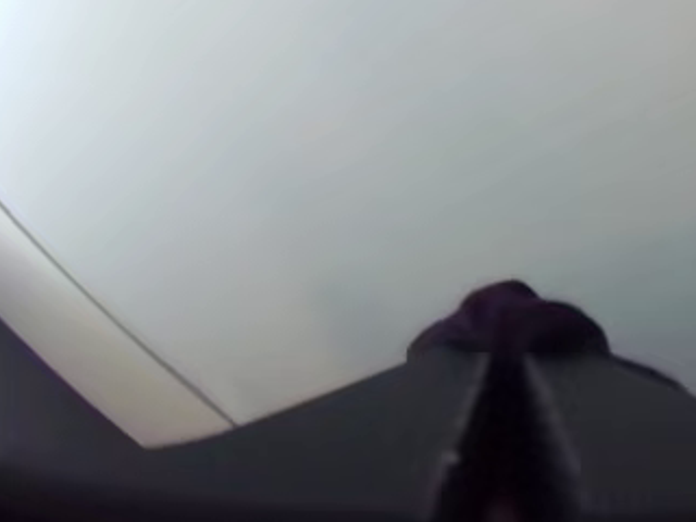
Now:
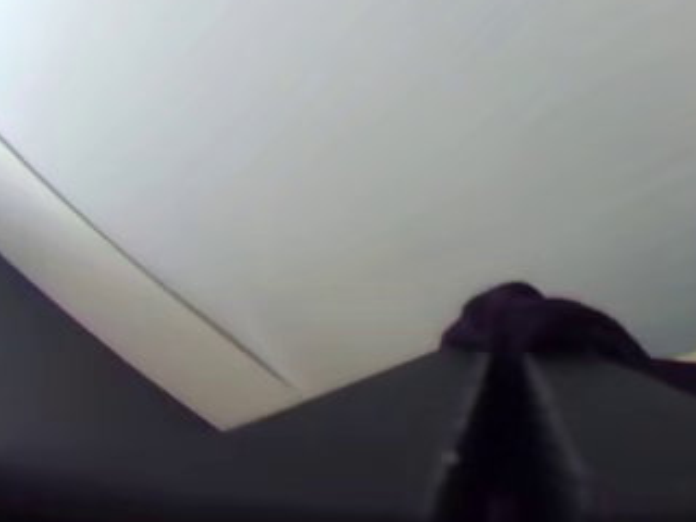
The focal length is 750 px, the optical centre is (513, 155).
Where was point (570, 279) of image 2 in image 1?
hidden
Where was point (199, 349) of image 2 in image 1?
[160, 394]
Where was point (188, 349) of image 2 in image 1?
[149, 393]
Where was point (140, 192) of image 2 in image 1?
[108, 237]
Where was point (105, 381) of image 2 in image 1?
[65, 417]
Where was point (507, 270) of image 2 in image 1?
hidden
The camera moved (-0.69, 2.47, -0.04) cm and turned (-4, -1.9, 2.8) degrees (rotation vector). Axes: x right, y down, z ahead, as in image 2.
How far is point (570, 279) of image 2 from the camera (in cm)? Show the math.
Same point in image 1: hidden, so can't triangulate
Depth: about 83.5 cm
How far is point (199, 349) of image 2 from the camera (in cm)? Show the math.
Same point in image 1: (160, 394)
Lens distortion: too large to triangulate
Depth: about 135.8 cm
